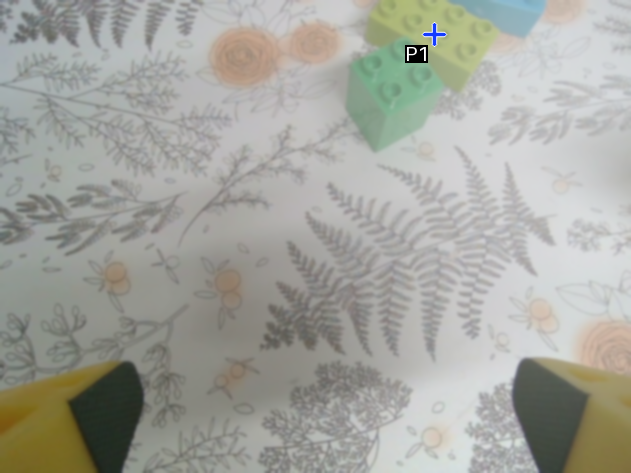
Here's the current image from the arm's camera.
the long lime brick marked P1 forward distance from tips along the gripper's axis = 153 millimetres
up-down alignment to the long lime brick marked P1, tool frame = up: 80 millimetres
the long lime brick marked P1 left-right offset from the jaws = right: 57 millimetres
